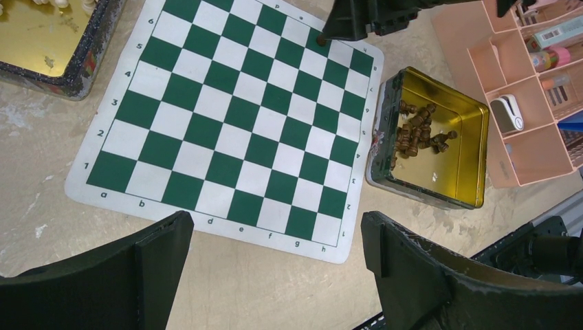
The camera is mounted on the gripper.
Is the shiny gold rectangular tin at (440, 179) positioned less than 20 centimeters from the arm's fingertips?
No.
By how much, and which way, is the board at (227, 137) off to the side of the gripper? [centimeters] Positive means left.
7.5
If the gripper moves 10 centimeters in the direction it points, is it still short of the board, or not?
Yes.
